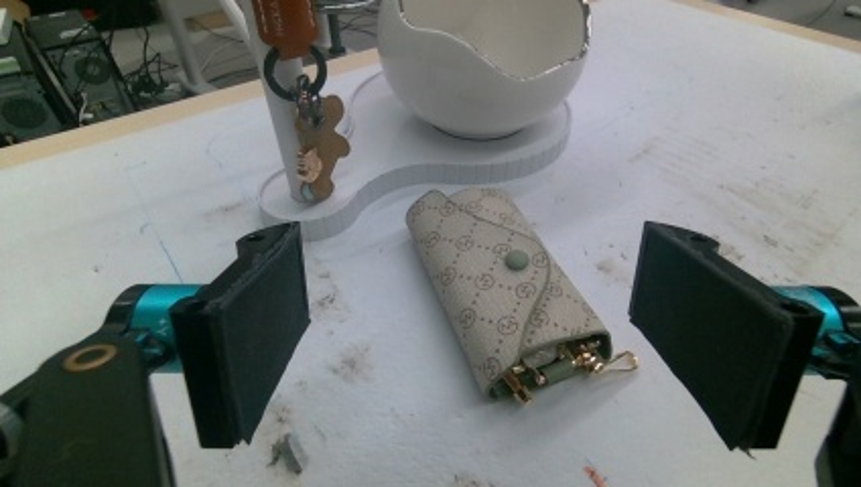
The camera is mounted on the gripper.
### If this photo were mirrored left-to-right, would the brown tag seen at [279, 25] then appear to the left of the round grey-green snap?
no

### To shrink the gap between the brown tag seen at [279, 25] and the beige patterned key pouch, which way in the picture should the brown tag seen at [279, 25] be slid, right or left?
right

